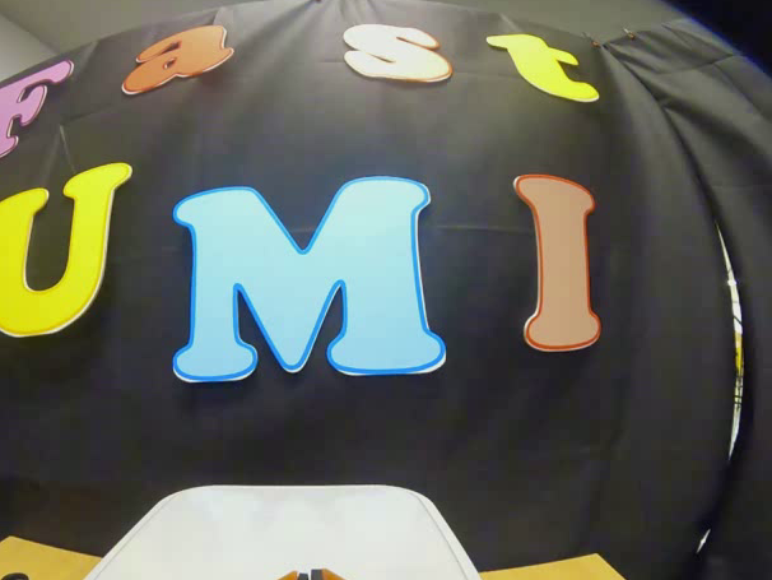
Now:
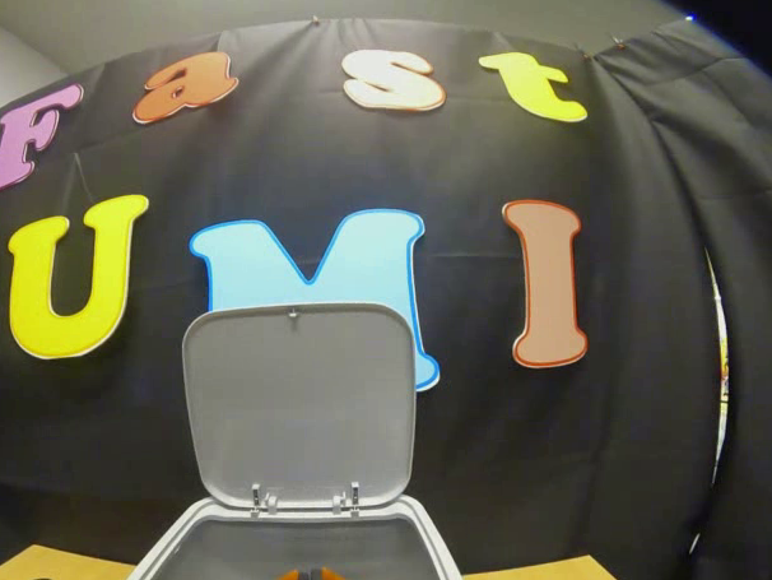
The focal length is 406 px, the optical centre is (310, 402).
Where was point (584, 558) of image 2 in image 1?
[591, 557]
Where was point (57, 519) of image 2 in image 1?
[32, 509]
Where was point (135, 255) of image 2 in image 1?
[115, 225]
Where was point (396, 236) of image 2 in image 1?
[399, 205]
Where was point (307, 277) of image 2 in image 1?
[301, 246]
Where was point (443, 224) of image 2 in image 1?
[450, 195]
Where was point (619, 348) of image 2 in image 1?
[632, 335]
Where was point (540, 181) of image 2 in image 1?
[552, 157]
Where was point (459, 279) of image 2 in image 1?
[466, 253]
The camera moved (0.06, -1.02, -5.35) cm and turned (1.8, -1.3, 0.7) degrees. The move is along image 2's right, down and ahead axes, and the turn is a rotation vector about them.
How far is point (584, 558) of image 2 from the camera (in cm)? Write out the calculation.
In image 1: (591, 557)
Lens distortion: too large to triangulate
Depth by eye ≈ 59.8 cm
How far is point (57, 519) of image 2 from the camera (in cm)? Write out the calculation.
In image 1: (32, 509)
Lens distortion: too large to triangulate
Depth by eye ≈ 66.0 cm
